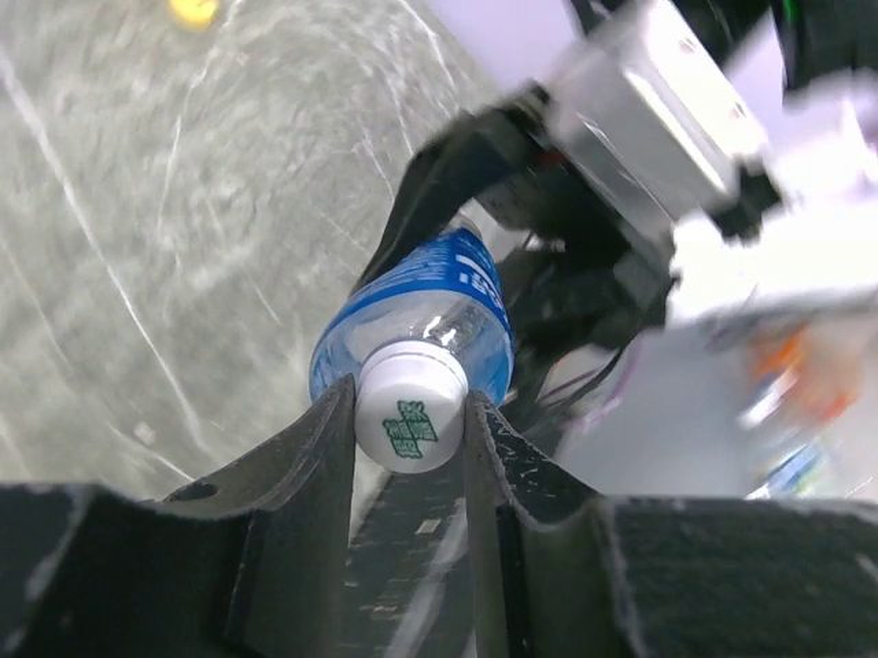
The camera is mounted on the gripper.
Query: In this gripper-camera shot, is the white cap near (413,387) positioned more than 40 millimeters from the fingertips, measured point to point? Yes or no?
Result: no
Query: Is the bottle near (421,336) within 40 millimeters of the gripper fingertips along a straight line? Yes or no?
Result: yes
